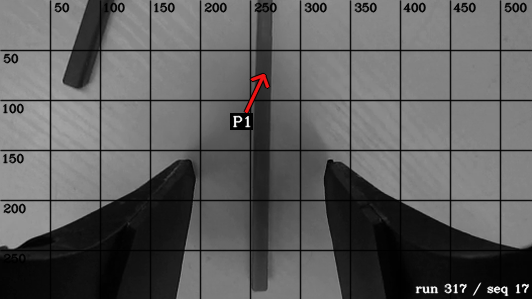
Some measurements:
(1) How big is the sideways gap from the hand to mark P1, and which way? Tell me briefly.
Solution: Looks like 0.2 cm to the right.
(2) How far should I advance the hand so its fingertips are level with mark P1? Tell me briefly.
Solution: Mark P1: 2.1 cm.
